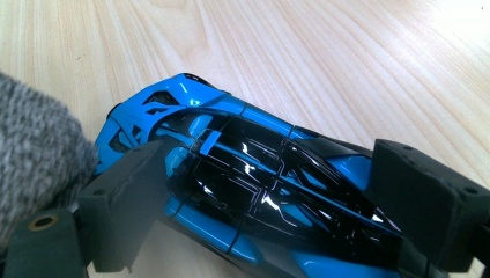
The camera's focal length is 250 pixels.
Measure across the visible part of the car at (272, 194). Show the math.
True size ≈ 12.7 cm
Opposite edges: (105, 123), (399, 249)
Size in pixels = sqrt((399 - 105)^2 + (249 - 123)^2) = 320 px
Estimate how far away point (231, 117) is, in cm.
10.7
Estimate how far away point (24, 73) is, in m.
0.16
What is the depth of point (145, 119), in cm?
11.4
